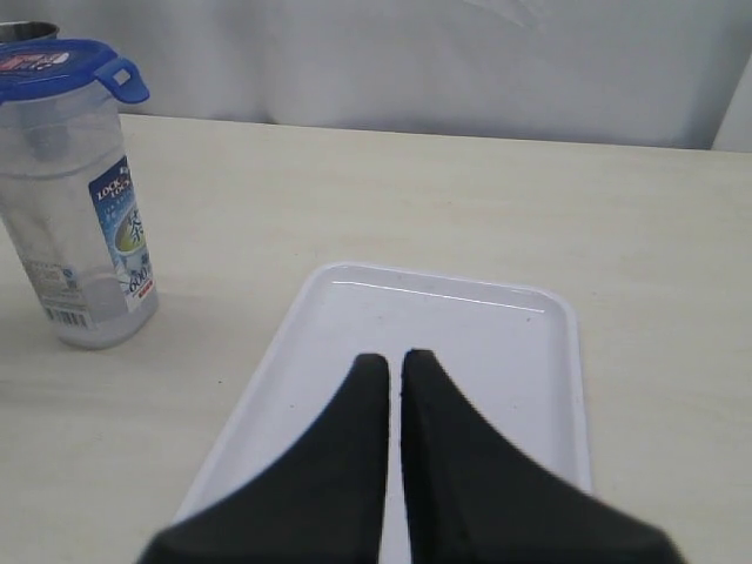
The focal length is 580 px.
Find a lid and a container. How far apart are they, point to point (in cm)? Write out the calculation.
Lid: at (45, 67), depth ≈ 30.8 cm
Container: at (68, 210), depth ≈ 33.4 cm
Difference in the image plane ≈ 7.3 cm
Depth difference = 33.4 - 30.8 = 2.6 cm
Total distance = √(difference in the image plane² + depth difference²) = √(7.3² + 2.6²) = 7.7 cm
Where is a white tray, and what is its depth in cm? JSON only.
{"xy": [502, 340], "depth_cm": 41.7}
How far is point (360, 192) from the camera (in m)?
0.599
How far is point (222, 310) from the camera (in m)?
0.439
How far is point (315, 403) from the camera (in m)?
0.366
